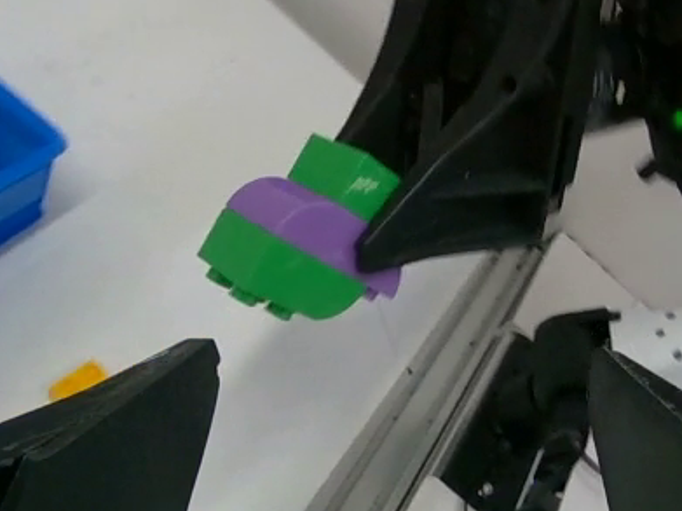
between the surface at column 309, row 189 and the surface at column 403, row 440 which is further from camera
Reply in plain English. Of the two, the surface at column 309, row 189 and the surface at column 403, row 440, the farther is the surface at column 403, row 440.
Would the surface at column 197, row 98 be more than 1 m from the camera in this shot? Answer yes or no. no
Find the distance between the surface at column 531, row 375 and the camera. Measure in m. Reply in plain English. Along the camera's viewing axis, the surface at column 531, row 375 is 0.565 m out.
